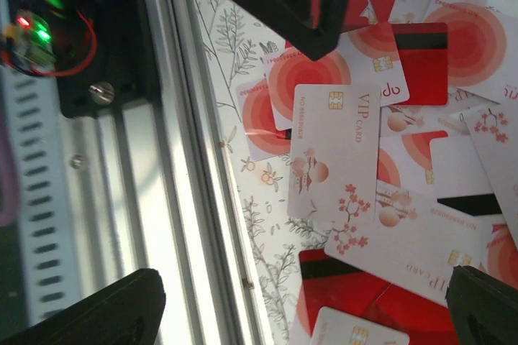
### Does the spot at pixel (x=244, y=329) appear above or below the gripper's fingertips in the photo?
below

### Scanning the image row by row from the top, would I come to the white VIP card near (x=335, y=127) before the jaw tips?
yes

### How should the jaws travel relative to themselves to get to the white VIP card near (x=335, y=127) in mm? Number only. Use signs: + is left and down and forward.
(-16, -15, 117)

